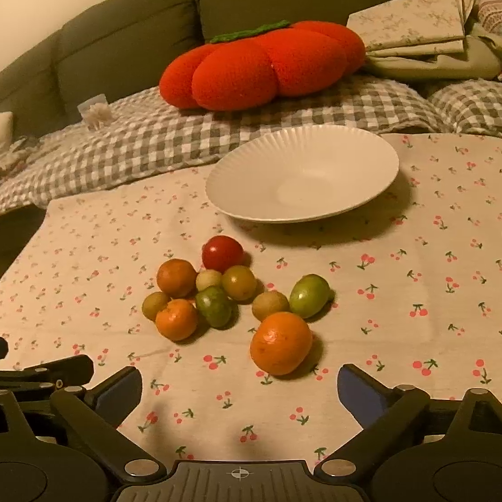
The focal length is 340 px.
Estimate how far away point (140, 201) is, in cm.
47.6
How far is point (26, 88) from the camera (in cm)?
94.0
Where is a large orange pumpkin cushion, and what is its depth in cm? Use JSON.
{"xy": [239, 72], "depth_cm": 39.9}
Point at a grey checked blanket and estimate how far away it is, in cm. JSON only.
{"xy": [151, 137], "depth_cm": 50.5}
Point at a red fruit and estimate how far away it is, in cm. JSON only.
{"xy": [221, 253], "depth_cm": 30.3}
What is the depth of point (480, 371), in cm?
18.0
